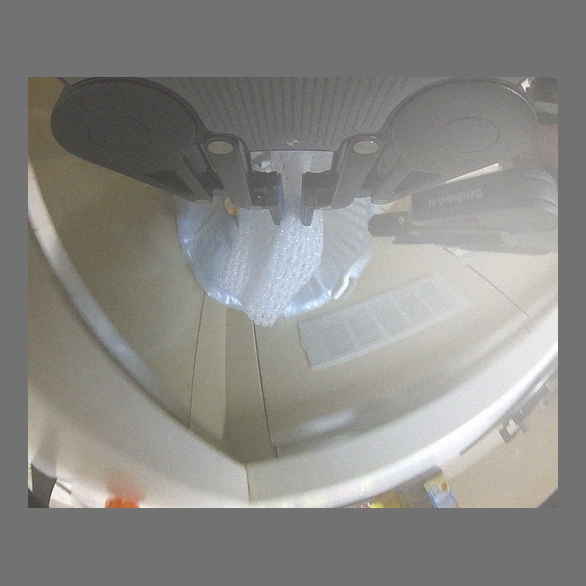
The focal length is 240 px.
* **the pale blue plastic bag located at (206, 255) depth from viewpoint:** 297 mm
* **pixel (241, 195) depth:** 87 mm
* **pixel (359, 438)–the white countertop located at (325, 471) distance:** 38 mm
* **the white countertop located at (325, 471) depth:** 149 mm
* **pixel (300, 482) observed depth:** 144 mm
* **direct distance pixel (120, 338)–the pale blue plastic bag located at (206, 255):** 194 mm
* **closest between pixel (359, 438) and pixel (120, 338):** pixel (120, 338)
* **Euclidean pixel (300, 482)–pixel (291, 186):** 209 mm
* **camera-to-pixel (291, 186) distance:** 131 mm
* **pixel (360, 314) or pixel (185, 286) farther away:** pixel (360, 314)
